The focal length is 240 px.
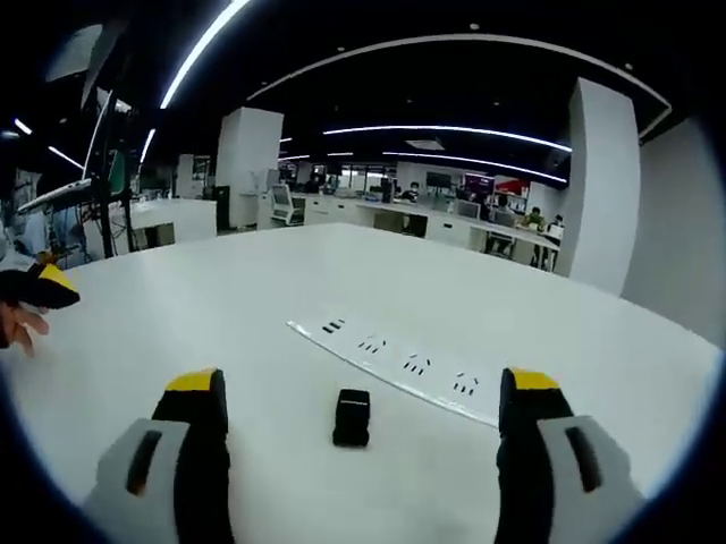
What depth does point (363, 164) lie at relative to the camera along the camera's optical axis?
495.2 centimetres

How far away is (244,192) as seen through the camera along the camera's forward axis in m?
3.861

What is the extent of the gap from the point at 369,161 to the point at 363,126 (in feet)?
2.702

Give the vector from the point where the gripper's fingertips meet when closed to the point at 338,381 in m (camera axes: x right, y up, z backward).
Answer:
(-0.028, -0.023, -0.031)

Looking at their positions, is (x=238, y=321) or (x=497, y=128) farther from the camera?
(x=497, y=128)

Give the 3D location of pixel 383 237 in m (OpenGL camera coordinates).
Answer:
(0.066, 0.103, -0.707)

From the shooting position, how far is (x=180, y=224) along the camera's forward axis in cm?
149.1

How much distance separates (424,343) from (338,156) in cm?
553.3

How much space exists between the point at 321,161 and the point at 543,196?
512.0cm

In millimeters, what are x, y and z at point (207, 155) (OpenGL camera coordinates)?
(-3619, 2728, -4278)

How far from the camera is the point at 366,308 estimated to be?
0.268 m

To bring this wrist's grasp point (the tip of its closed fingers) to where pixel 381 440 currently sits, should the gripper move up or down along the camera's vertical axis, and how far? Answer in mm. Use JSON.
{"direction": "down", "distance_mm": 42}

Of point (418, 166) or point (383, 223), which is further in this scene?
point (418, 166)

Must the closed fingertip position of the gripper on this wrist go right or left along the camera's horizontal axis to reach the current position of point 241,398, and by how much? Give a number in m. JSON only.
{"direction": "left", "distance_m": 0.091}

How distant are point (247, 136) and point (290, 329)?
4.676 metres

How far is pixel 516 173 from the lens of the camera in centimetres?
419.1

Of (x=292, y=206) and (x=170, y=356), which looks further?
(x=292, y=206)

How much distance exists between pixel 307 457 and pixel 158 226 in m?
2.009

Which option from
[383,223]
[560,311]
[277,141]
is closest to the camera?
[560,311]

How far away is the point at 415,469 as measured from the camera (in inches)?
3.67

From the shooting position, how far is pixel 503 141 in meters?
3.673

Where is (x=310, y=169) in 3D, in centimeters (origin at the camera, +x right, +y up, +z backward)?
(-117.2, 234.6, -504.2)

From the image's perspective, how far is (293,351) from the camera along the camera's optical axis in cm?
18.5

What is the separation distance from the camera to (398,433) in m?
0.118

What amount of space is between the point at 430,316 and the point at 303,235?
0.468 meters

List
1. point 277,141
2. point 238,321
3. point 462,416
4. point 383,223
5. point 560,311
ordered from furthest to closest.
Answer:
point 277,141 > point 383,223 > point 560,311 > point 238,321 > point 462,416

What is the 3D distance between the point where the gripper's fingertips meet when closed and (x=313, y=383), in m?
0.057
